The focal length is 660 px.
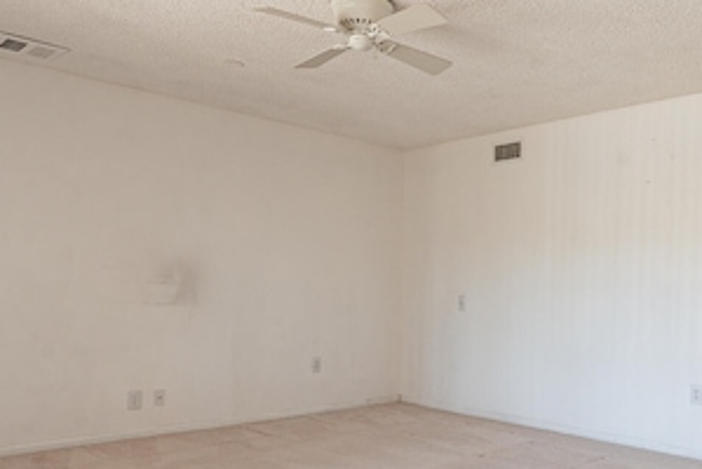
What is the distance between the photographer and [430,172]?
653 cm

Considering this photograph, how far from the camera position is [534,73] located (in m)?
4.22

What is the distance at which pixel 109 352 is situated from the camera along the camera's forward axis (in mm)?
5110

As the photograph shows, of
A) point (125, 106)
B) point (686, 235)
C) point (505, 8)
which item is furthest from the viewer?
point (125, 106)

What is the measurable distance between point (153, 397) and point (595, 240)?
361 cm

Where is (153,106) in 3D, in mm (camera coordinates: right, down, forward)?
(-1407, -923, 5432)

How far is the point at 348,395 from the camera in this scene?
247 inches

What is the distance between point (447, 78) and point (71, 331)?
3.12 meters

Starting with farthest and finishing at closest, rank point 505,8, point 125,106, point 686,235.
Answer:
point 125,106 → point 686,235 → point 505,8

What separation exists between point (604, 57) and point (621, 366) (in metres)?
2.30

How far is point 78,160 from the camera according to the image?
16.8 feet

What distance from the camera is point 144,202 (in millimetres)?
5333

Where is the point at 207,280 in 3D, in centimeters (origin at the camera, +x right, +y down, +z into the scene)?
(-109, 39, 558)

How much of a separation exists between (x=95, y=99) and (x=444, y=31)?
2735mm

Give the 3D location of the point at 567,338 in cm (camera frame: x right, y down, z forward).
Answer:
(177, 86, 510)

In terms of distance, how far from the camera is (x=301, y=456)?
4.52 m

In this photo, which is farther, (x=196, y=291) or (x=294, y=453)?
(x=196, y=291)

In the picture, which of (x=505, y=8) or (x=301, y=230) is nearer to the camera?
(x=505, y=8)

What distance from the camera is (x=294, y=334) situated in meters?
6.00

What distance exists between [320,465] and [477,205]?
9.30 ft

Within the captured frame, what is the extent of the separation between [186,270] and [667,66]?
381cm

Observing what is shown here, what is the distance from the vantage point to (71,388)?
4.94 m
